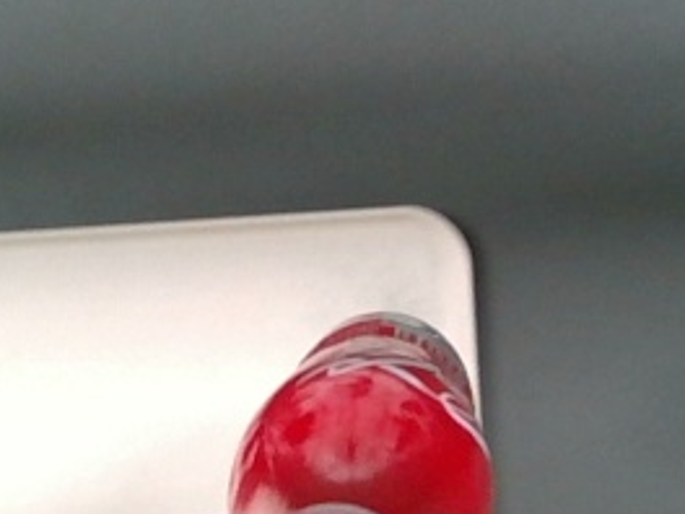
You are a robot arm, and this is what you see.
camera distance difference the spot at (577, 510) vs the bottle at (354, 437):
13.7 inches
which nearer the spot at (385, 424) vs the spot at (66, 229):
The spot at (385, 424)
depth of the spot at (481, 234):
20.9 inches
closer one (the spot at (291, 473), the spot at (421, 193)):
The spot at (291, 473)
the spot at (312, 401) depth from viewpoint:
7.0 inches
real distance the spot at (421, 193) to the bottle at (354, 437):
14.8 inches
